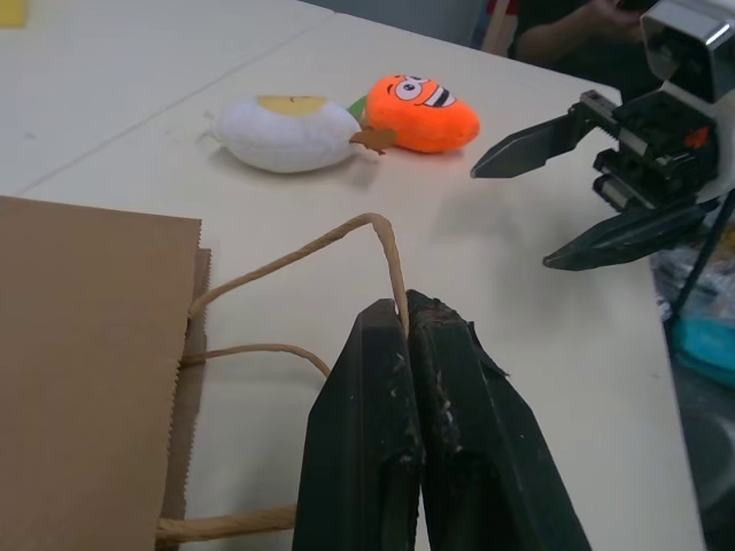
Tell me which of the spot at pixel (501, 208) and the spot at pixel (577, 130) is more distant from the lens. the spot at pixel (501, 208)
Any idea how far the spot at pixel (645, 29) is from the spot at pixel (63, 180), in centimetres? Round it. 32cm
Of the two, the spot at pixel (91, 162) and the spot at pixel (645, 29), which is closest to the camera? the spot at pixel (645, 29)
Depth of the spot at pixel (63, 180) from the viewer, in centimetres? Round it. 27cm
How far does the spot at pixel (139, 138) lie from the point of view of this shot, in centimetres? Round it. 32cm
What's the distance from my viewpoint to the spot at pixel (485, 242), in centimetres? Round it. 31cm
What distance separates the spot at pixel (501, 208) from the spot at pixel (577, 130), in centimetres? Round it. 9cm
